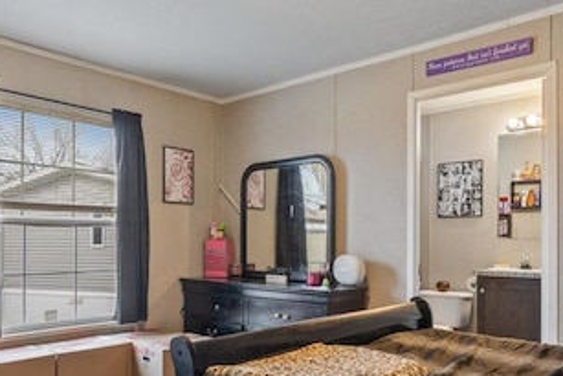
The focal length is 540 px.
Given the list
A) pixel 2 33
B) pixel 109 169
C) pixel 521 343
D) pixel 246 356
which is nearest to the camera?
pixel 246 356

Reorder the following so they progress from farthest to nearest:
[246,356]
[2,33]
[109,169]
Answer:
[109,169] > [2,33] > [246,356]

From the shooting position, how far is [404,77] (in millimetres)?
3907

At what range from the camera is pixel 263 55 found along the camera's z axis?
13.1ft

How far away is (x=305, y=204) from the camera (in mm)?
4382

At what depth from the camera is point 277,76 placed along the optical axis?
4.45 m

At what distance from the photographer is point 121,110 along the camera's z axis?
4.24m

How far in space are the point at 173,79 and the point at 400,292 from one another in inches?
97.4

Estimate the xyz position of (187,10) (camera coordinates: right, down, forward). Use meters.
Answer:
(-0.55, -1.01, 3.20)

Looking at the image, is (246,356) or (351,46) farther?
(351,46)

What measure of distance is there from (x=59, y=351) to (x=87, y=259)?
2.73 ft

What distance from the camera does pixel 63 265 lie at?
3.87 metres

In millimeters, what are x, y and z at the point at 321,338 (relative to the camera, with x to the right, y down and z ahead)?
(143, 551, 1918)

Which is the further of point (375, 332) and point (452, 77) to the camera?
point (452, 77)

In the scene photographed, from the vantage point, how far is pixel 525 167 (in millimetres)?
5285

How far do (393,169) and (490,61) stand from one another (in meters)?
0.91

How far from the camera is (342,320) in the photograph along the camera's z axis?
2.03 m

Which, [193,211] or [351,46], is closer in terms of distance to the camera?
[351,46]

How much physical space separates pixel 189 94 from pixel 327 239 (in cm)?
180

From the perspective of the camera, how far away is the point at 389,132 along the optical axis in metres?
3.95

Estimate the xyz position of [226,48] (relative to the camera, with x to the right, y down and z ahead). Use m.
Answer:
(-0.39, -0.94, 3.81)

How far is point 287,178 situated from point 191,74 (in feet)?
3.71

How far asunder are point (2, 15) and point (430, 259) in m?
4.37
